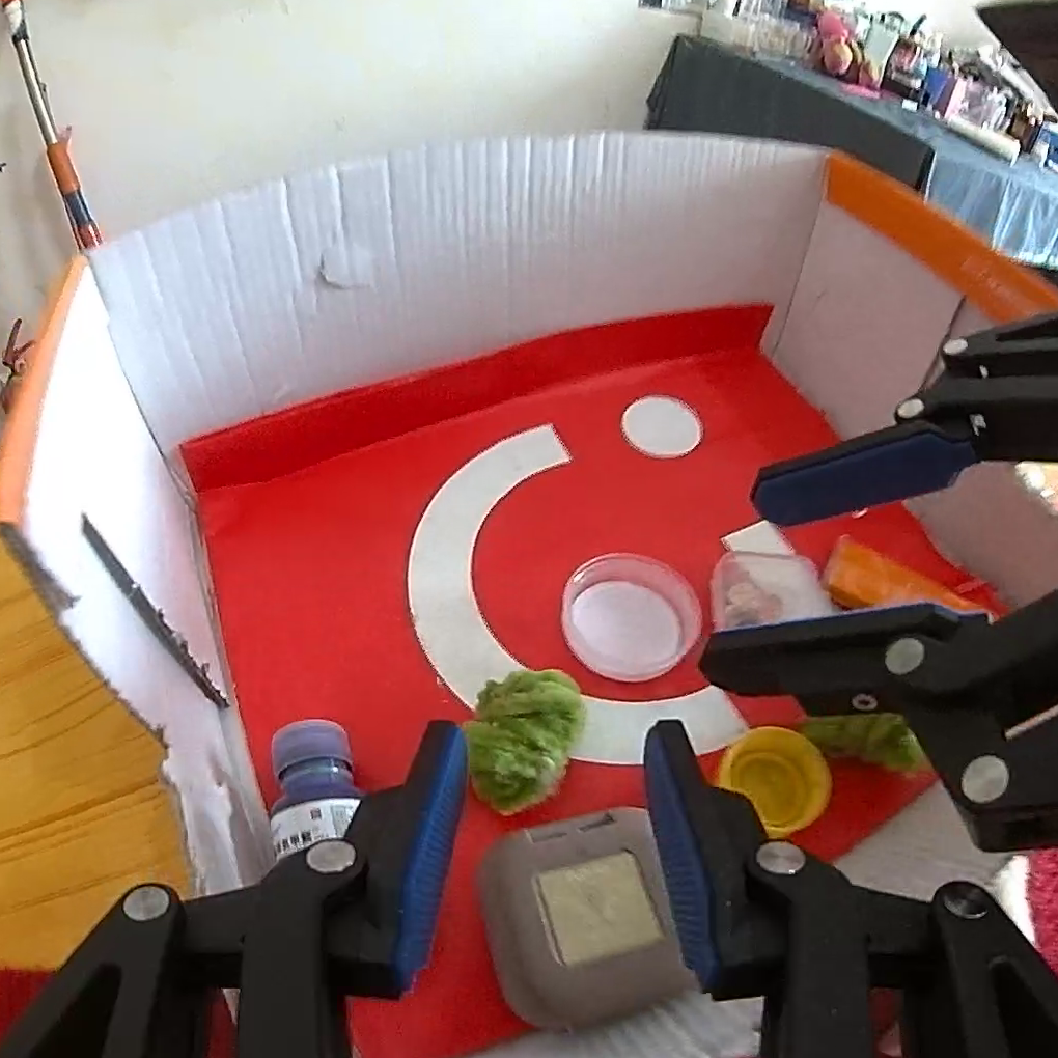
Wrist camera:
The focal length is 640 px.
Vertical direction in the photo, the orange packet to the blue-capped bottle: down.
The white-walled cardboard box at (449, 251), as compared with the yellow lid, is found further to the left in the image.
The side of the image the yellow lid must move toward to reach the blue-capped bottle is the left.
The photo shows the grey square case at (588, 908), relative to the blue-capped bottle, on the right.
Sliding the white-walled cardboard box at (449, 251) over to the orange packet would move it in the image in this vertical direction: down.
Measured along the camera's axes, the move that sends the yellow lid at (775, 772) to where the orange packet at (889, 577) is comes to 6 centimetres right, 5 centimetres up and 4 centimetres forward.
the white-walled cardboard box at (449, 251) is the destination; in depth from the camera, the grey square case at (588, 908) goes farther
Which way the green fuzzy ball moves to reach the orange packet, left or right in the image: right.
